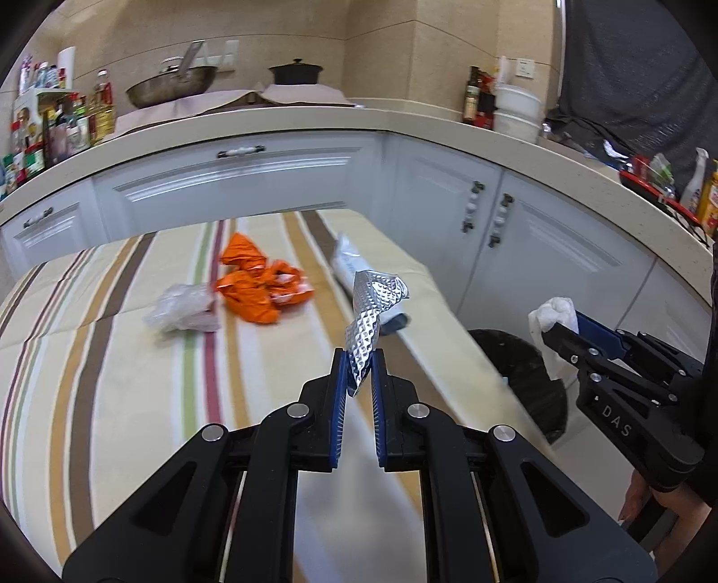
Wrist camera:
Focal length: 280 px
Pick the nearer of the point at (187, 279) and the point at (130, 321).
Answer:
the point at (130, 321)
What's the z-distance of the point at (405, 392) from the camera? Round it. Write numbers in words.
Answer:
nine centimetres
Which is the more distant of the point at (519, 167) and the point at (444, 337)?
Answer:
the point at (519, 167)
